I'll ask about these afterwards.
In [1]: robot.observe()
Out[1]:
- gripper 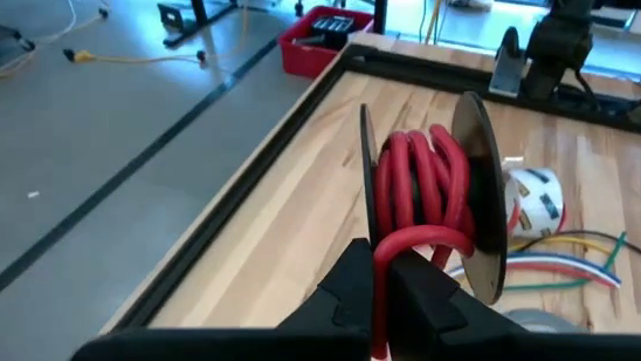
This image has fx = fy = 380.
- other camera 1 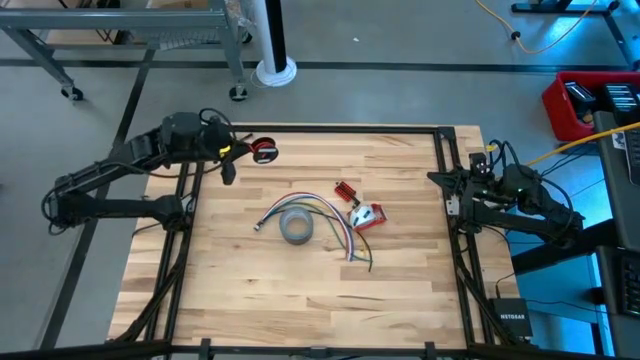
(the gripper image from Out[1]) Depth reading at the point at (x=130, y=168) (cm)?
185.7 centimeters.

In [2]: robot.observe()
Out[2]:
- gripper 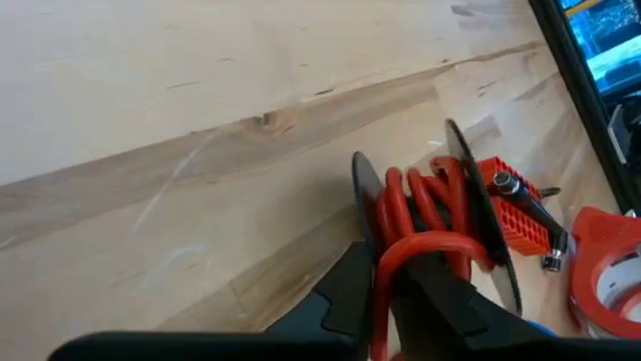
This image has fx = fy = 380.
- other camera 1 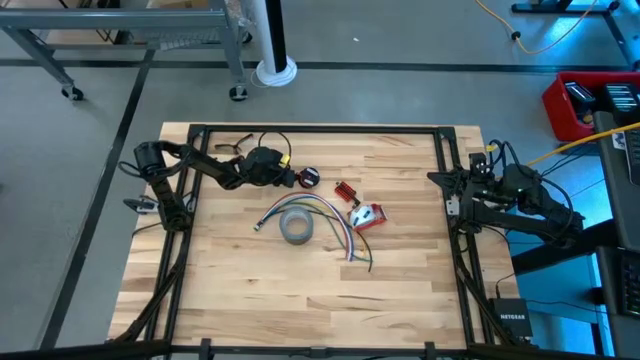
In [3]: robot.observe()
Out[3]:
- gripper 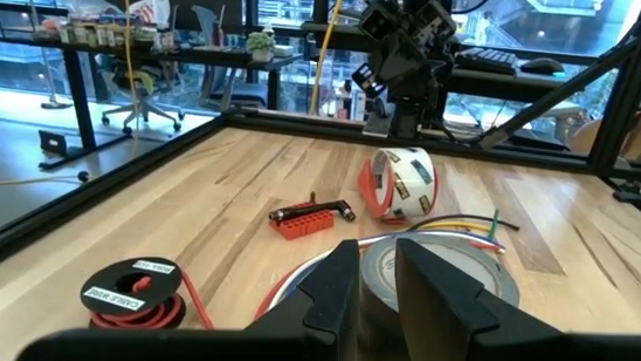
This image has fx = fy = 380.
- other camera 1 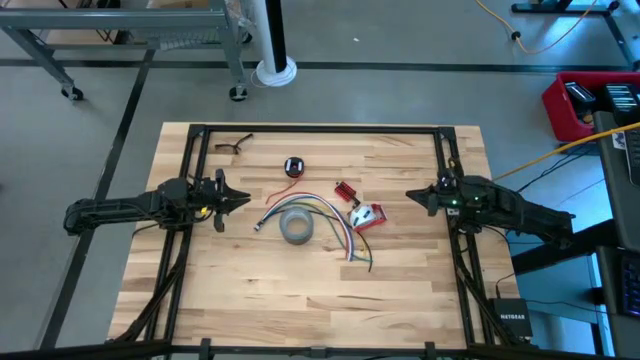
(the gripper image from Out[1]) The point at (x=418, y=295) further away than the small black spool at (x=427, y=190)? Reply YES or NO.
NO.

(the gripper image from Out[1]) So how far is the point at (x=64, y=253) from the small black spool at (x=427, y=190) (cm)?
175.6 centimeters.

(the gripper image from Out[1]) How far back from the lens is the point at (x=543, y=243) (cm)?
46.6 centimeters.

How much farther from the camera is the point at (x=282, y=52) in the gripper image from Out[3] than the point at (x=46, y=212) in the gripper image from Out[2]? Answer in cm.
222.2 centimeters.

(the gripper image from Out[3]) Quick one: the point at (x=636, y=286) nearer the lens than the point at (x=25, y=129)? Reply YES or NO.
YES.

